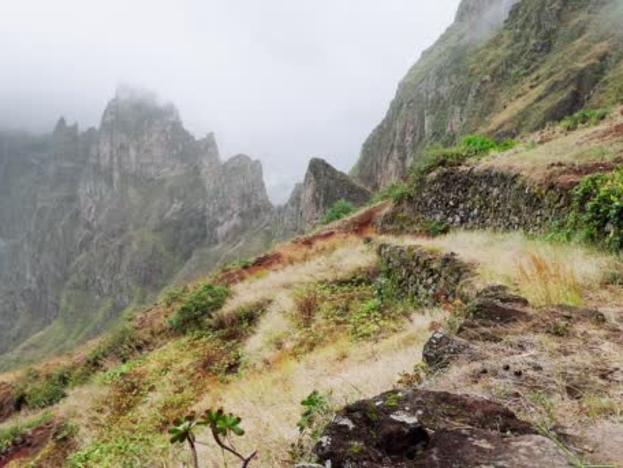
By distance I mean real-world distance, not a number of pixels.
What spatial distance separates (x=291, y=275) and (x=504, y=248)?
21.5 feet

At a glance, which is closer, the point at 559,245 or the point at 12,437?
the point at 559,245

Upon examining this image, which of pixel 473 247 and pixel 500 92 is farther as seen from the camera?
pixel 500 92

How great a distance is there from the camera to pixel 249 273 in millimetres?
19490

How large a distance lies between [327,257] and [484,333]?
1146 cm

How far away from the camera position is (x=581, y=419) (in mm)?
2768

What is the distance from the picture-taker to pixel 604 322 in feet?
15.0

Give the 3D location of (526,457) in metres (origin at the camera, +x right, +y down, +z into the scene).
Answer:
(1.02, 1.06, 2.30)

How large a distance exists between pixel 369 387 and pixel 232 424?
2.44 m

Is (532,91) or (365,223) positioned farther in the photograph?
(532,91)

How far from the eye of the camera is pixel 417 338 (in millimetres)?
6083

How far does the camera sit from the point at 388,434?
260 cm

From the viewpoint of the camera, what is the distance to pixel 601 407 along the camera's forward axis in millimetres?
2847

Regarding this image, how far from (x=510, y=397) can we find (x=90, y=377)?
503 inches

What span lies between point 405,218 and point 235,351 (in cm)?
1230

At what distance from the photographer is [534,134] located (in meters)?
21.3

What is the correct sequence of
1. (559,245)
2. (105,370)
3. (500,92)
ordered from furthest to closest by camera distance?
(500,92)
(105,370)
(559,245)

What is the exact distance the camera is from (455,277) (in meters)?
8.27

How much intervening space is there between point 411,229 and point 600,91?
145 ft

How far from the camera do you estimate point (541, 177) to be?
1177 centimetres

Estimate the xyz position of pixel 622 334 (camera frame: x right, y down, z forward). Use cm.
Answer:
(266, 86, 415)

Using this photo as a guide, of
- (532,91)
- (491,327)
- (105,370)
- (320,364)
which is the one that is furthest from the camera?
(532,91)

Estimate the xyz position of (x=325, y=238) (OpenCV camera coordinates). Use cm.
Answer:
(68, 23, 2296)
